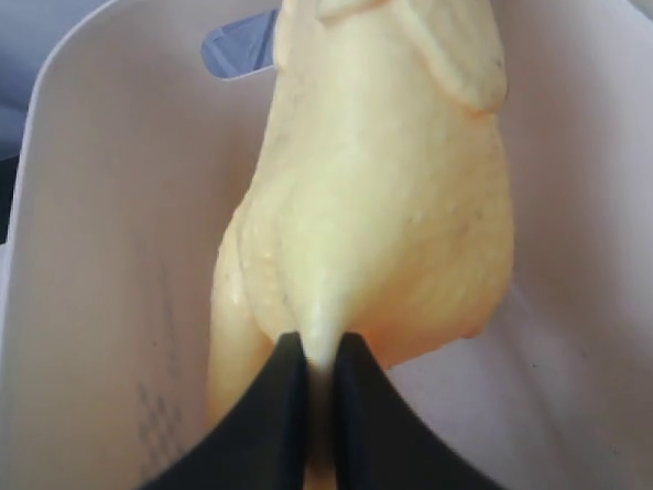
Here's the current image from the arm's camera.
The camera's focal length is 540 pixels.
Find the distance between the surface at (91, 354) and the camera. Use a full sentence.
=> Seen from the camera, the surface at (91, 354) lies at a depth of 14.8 centimeters.
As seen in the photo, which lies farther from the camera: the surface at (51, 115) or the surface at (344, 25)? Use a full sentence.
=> Comparing the surface at (51, 115) with the surface at (344, 25), the object at greater depth is the surface at (51, 115).
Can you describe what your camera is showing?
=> Two dark gripper fingers are at a pale yellow item that looks like a plucked chicken, inside a whitish container with a handle opening.
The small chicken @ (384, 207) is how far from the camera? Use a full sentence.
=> Seen from the camera, the small chicken @ (384, 207) lies at a depth of 11.2 centimeters.
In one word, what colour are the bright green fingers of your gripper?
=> Black
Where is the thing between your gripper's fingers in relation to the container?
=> inside the container
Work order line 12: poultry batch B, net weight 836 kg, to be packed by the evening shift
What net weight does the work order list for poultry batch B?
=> 836 kg
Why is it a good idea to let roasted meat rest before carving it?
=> Resting helps the meat hold on to its juices when it is cut.
